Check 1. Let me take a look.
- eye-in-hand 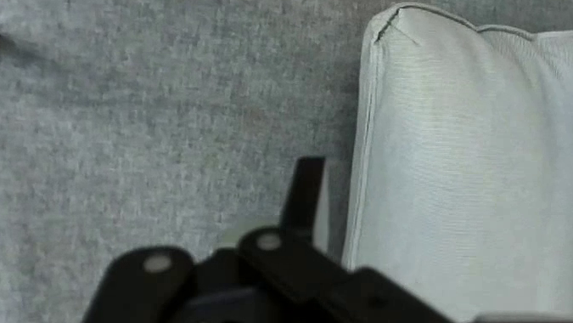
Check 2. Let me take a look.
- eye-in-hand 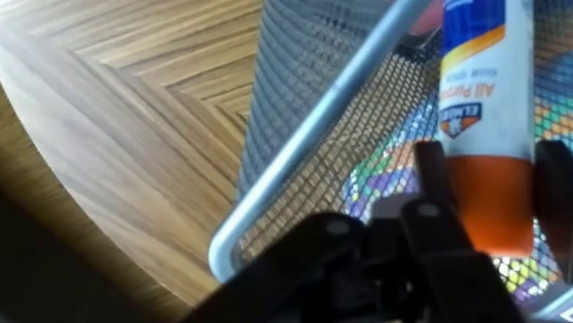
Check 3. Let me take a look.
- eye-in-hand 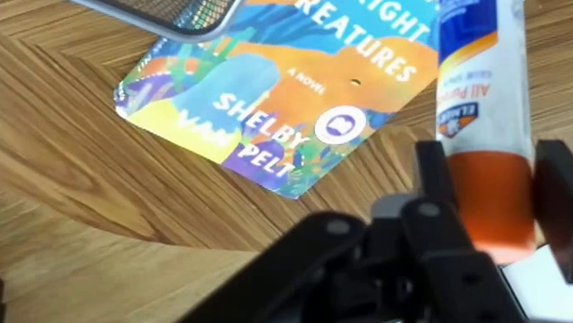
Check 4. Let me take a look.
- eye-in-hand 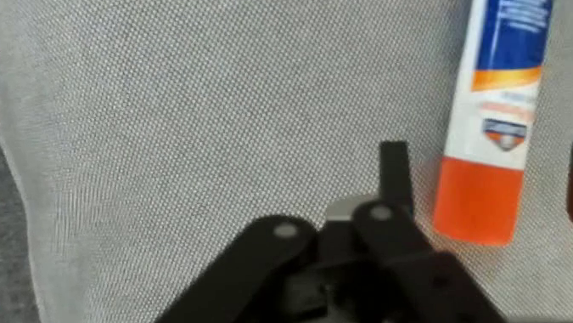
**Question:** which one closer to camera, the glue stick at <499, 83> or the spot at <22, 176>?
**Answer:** glue stick at <499, 83>

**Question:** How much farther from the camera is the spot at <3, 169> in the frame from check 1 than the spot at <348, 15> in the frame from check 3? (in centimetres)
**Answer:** 33.7

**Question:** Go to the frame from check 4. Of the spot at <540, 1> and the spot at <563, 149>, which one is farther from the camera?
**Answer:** spot at <563, 149>

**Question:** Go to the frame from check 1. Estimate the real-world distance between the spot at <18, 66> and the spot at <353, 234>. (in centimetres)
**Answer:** 39.1

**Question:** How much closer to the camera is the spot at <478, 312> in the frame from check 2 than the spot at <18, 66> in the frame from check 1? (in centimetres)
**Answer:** 59.9

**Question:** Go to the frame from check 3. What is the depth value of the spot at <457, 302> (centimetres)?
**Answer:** 9.0

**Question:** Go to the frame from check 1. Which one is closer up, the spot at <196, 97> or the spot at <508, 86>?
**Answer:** spot at <508, 86>

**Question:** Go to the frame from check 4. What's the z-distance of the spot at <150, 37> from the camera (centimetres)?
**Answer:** 20.2

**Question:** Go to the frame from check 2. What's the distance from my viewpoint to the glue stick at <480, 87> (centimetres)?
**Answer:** 16.0

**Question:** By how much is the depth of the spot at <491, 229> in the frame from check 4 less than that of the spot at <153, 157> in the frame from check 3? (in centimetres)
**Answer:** 29.8

